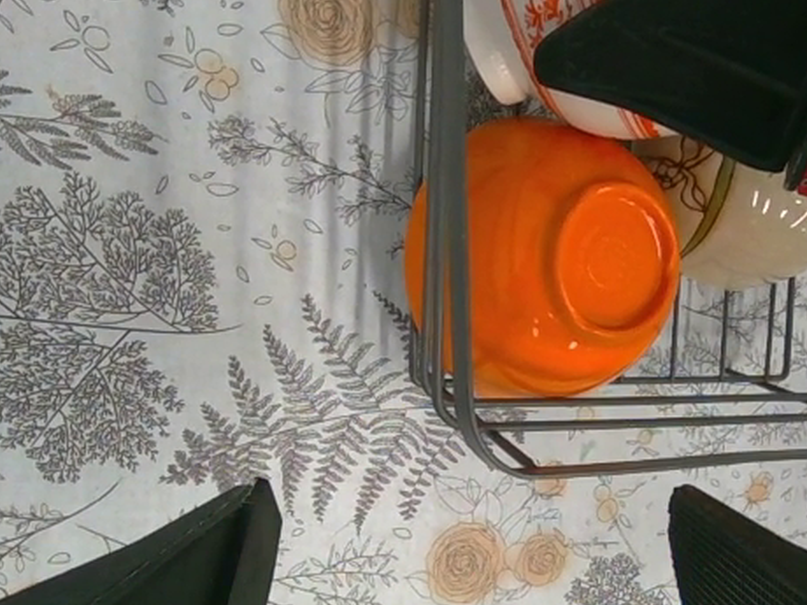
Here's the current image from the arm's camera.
Prompt: Keeping the gripper fixed, which way in the image must the orange bowl seen at 571,221 be moved to line up with it: left or right?
Response: Left.

Prompt: Toward which side of the frame must the orange bowl seen at 571,221 be moved to get to the beige bowl seen at 757,232? Say left or right.
Response: Right.

Prompt: Would the fingertips overshoot the orange bowl seen at 571,221 if the gripper advanced 0.06m?
Response: No.

